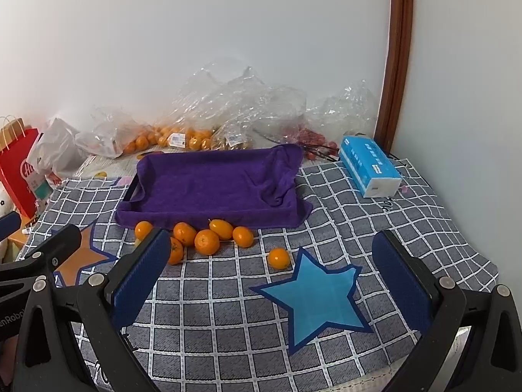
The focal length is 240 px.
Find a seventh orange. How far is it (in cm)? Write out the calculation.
Location: (279, 258)
Edge pixels: (267, 261), (290, 256)
Size in pixels = √((290 − 267)² + (261 − 256)²) = 24 px
Real size ≈ 3.5 cm
Depth = focal length × real size ÷ size in pixels = 240 × 3.5 ÷ 24 = 35.0 cm
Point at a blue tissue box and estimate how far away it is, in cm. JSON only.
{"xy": [369, 166], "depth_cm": 45.5}
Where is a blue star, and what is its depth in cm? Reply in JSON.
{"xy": [315, 297], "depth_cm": 28.7}
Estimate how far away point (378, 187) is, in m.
0.446
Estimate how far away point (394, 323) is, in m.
0.238
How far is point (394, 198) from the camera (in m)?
0.467
